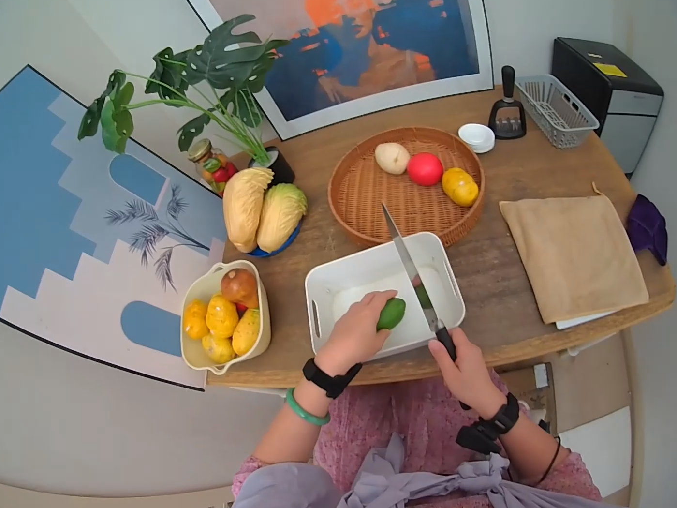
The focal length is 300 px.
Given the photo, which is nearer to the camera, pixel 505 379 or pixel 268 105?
pixel 268 105

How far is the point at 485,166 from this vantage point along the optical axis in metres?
0.592

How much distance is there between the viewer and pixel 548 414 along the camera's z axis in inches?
30.30

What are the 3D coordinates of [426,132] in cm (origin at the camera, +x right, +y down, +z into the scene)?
(22.1, -30.4, 68.0)

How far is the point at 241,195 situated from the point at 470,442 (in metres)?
0.610

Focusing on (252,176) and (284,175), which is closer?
(252,176)

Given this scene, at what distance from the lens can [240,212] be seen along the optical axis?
60.6 centimetres

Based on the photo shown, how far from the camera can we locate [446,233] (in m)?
0.523

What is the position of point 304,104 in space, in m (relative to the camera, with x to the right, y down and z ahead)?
(-0.100, -0.454, 0.820)

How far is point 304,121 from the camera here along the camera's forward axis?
2.871 ft

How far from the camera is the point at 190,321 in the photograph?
0.553m

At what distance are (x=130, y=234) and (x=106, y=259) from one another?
0.088 meters

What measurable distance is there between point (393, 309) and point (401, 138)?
47.5 centimetres

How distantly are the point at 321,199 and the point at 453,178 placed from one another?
0.342 metres

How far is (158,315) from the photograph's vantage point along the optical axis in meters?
0.548

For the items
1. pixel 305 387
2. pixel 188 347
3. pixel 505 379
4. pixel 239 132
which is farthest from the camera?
pixel 505 379

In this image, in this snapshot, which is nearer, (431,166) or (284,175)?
(431,166)

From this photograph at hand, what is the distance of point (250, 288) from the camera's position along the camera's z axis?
53.3 centimetres

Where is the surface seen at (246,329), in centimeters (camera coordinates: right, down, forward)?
(-17.7, 14.5, 54.0)

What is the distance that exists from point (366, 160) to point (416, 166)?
0.564 ft

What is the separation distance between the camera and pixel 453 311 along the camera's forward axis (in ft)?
1.661

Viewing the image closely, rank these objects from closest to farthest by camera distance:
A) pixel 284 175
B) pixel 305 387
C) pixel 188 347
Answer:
1. pixel 305 387
2. pixel 188 347
3. pixel 284 175

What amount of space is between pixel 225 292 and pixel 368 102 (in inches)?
25.99
